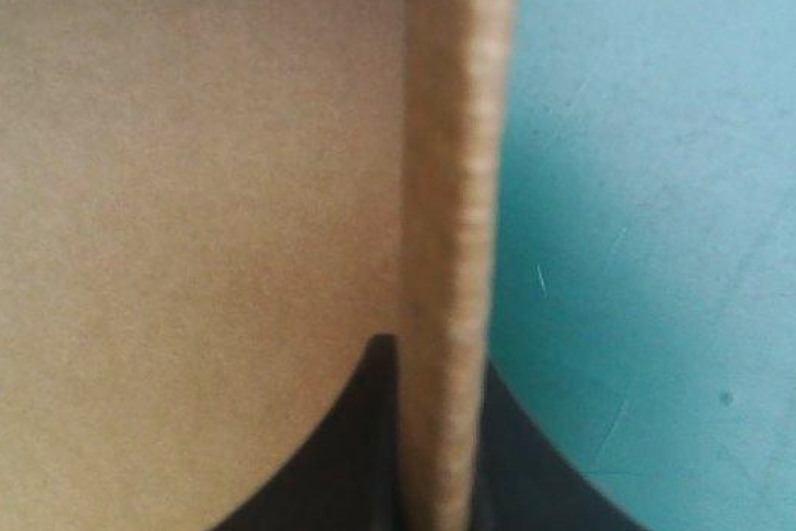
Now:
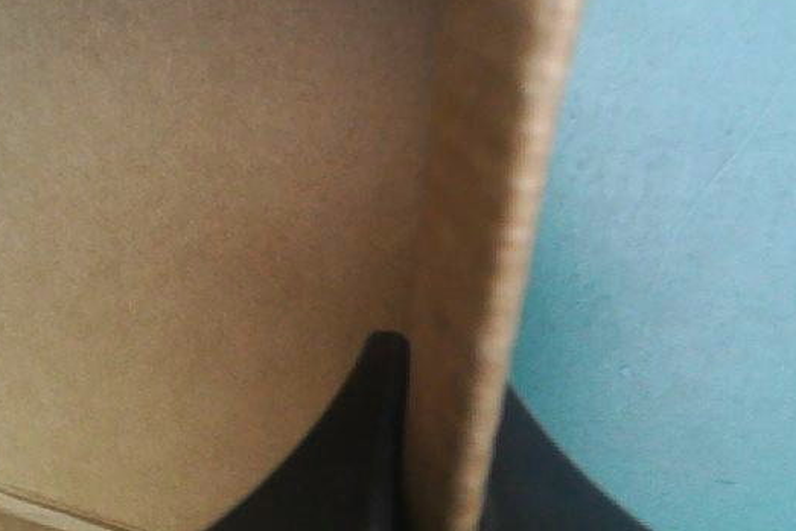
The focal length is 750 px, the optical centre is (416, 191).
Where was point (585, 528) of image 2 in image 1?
on the gripper
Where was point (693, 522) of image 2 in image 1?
hidden
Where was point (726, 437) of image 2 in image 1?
hidden
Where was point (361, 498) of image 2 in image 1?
on the gripper
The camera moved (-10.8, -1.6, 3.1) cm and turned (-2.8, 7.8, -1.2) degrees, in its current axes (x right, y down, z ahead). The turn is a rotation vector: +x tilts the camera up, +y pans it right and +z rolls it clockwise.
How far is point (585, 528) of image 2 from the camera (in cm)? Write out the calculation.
Match in image 1: it moves with the camera, so can't triangulate
Depth by eye ≈ 6.9 cm
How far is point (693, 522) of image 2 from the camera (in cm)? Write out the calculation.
Match in image 1: hidden, so can't triangulate
Depth by eye ≈ 25.8 cm
